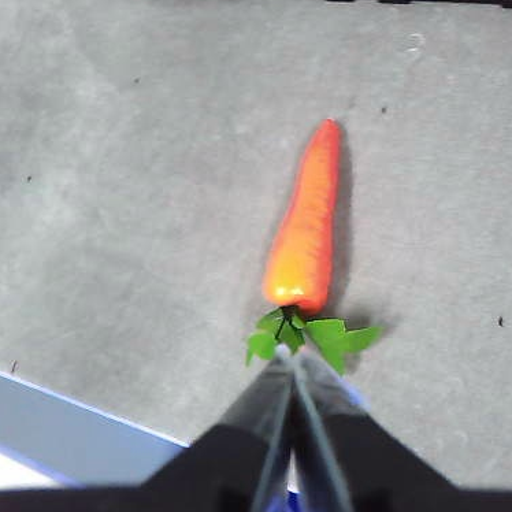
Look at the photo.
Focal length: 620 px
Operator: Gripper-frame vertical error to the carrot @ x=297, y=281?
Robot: 3.2 inches down
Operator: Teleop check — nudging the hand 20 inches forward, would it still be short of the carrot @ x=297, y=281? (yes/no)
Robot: No
